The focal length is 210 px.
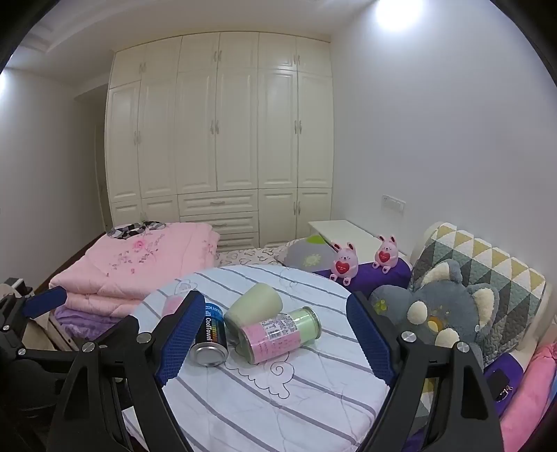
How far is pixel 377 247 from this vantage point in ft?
4.336

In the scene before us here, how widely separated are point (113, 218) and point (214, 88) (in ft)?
5.172

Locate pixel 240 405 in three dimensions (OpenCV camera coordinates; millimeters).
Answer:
(-47, 231, 228)

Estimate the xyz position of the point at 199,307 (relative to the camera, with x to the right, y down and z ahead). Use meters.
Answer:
(-0.040, 0.036, 0.104)

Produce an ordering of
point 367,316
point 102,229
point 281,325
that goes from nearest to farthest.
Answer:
point 367,316
point 281,325
point 102,229

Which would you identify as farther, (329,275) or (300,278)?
(329,275)

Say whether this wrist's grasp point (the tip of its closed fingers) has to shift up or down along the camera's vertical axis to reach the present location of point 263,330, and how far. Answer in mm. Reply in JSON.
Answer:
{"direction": "down", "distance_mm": 102}

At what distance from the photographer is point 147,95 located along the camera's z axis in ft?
4.558

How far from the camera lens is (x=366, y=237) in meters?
1.493

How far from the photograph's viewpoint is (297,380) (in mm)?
271

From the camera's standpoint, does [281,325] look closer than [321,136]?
Yes

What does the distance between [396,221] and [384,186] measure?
0.263m

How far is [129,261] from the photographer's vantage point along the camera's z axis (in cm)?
90.7

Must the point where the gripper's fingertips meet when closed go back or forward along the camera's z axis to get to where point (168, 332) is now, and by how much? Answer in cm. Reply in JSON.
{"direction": "back", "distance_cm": 5.5}

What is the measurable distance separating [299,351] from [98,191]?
12.359 feet

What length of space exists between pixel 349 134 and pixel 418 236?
3.570 ft

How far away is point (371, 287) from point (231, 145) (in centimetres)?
161.4

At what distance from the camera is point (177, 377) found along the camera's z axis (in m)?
0.259

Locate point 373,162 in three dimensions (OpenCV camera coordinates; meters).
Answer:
(0.726, -0.558, 1.386)

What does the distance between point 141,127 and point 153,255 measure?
4.395 feet

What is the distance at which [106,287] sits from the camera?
0.708m

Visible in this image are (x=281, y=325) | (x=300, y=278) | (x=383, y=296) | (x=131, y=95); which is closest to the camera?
(x=281, y=325)

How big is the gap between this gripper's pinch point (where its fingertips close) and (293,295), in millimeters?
373

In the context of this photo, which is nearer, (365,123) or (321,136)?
(365,123)

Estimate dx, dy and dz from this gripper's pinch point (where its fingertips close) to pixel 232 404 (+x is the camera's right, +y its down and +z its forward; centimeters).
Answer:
(-6.0, 19.4, 9.9)

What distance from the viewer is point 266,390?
25.5 cm

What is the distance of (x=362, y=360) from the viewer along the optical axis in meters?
0.296
